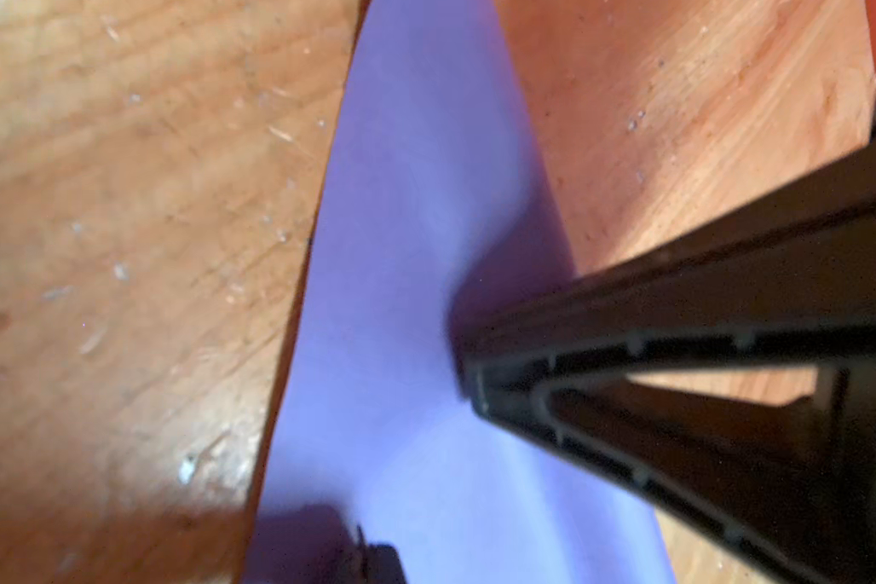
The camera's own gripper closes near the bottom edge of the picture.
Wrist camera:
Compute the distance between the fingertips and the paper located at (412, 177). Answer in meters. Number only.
0.065
